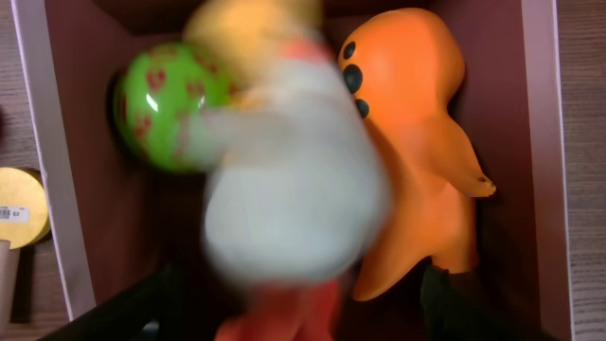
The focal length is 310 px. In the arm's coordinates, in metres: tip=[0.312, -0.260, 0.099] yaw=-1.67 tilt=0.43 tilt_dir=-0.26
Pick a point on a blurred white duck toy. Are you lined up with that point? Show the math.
Blurred white duck toy: pixel (284, 189)
Going straight down, the gripper lands at: (297, 259)
Offset right in the image ≈ -0.006 m
Offset up in the image ≈ 0.026 m
Image right, in the arm's axes = (cos(yaw), sin(yaw)) = (cos(-1.67), sin(-1.67)) = (-0.099, -0.995)
Image up, in the arm's axes = (-sin(yaw), cos(yaw)) = (0.995, -0.099)
Move = offset right × image right + offset up × image up = -0.006 × (-0.099, -0.995) + 0.026 × (0.995, -0.099) = (0.026, 0.003) m
Target = tip + move = (0.312, -0.260) + (0.026, 0.003) = (0.338, -0.257) m
Distance to move = √(0.026² + 0.003²) = 0.026 m
Lined up (within 0.02 m)? 0.026 ≥ 0.02, so no
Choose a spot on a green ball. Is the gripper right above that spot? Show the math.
Green ball: pixel (151, 118)
Going straight down, the gripper lands at: (297, 259)
Offset right in the image ≈ -0.062 m
Offset up in the image ≈ 0.054 m
Image right, in the arm's axes = (cos(yaw), sin(yaw)) = (cos(-1.67), sin(-1.67)) = (-0.099, -0.995)
Image up, in the arm's axes = (-sin(yaw), cos(yaw)) = (0.995, -0.099)
Move = offset right × image right + offset up × image up = -0.062 × (-0.099, -0.995) + 0.054 × (0.995, -0.099) = (0.060, 0.056) m
Target = tip + move = (0.312, -0.260) + (0.060, 0.056) = (0.372, -0.204) m
Distance to move = √(0.060² + 0.056²) = 0.082 m
Lined up (within 0.02 m)? 0.082 ≥ 0.02, so no
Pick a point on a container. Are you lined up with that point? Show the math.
Container: pixel (43, 170)
Going straight down, the gripper lands at: (297, 259)
Offset right in the image ≈ -0.091 m
Offset up in the image ≈ 0.033 m
Image right, in the arm's axes = (cos(yaw), sin(yaw)) = (cos(-1.67), sin(-1.67)) = (-0.099, -0.995)
Image up, in the arm's axes = (-sin(yaw), cos(yaw)) = (0.995, -0.099)
Move = offset right × image right + offset up × image up = -0.091 × (-0.099, -0.995) + 0.033 × (0.995, -0.099) = (0.042, 0.087) m
Target = tip + move = (0.312, -0.260) + (0.042, 0.087) = (0.354, -0.173) m
Distance to move = √(0.042² + 0.087²) = 0.097 m
Lined up (within 0.02 m)? 0.097 ≥ 0.02, so no
